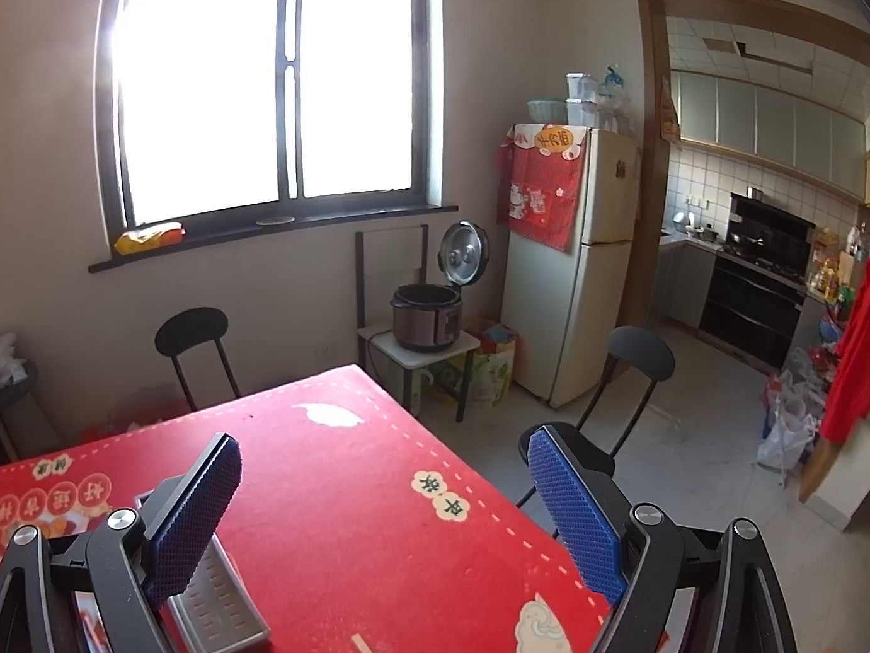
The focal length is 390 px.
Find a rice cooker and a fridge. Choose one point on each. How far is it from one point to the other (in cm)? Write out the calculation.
Rice cooker: at (427, 310), depth ≈ 141.4 cm
Fridge: at (560, 299), depth ≈ 163.4 cm
Offset in the image plane ≈ 65.3 cm
Depth offset = 163.4 - 141.4 = 22.0 cm
Total distance = √(offset in the image plane² + depth offset²) = √(65.3² + 22.0²) = 68.9 cm
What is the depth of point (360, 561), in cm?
43.7
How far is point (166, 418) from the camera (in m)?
1.24
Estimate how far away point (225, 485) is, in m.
0.10
